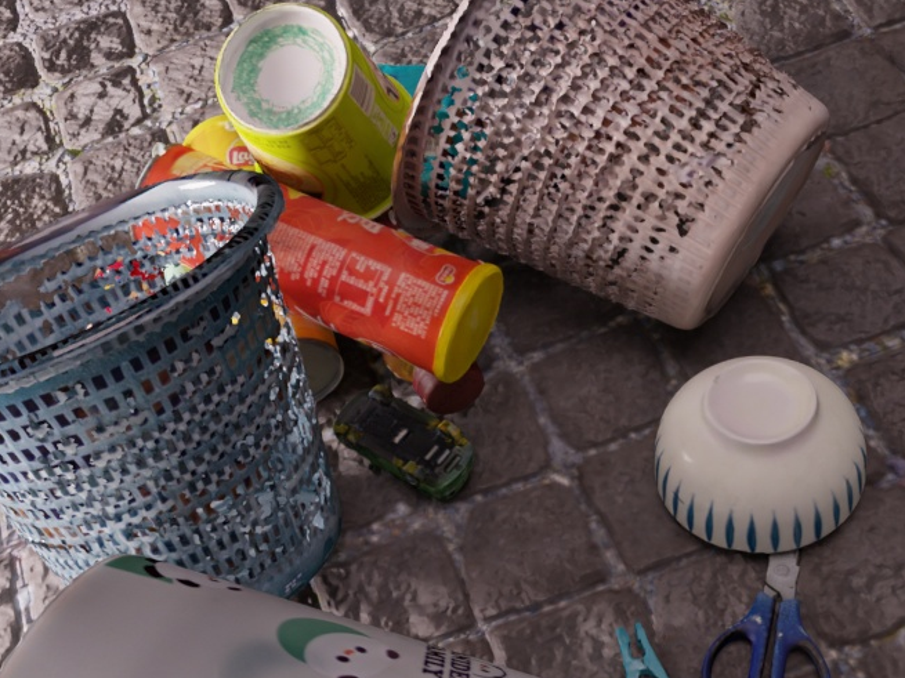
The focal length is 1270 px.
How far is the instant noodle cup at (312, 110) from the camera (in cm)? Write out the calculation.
Edge pixels: (226, 39), (392, 205)
Actual span parallel to the image plane ~ 14.1 cm
Span in the image = sqrt((392 - 226)**2 + (205 - 39)**2) = 235 px
Distance from the camera = focal length * actual span / span in the image = 1270 * 14.1 / 235 = 76.2 cm
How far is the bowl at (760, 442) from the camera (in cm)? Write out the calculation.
Edge pixels: (654, 450), (867, 450)
Actual span parallel to the image plane ~ 11.7 cm
Span in the image = 867 - 654 = 213 px
Distance from the camera = focal length * actual span / span in the image = 1270 * 11.7 / 213 = 69.8 cm
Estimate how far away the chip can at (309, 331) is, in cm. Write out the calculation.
Edge pixels: (202, 120), (340, 383)
Actual span parallel to the image plane ~ 19.7 cm
Span in the image = sqrt((340 - 202)**2 + (383 - 120)**2) = 297 px
Distance from the camera = focal length * actual span / span in the image = 1270 * 19.7 / 297 = 84.2 cm
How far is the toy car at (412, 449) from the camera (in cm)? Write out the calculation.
Edge pixels: (341, 408), (470, 475)
Actual span parallel to the image plane ~ 8.7 cm
Span in the image = sqrt((470 - 341)**2 + (475 - 408)**2) = 145 px
Distance from the camera = focal length * actual span / span in the image = 1270 * 8.7 / 145 = 76.2 cm
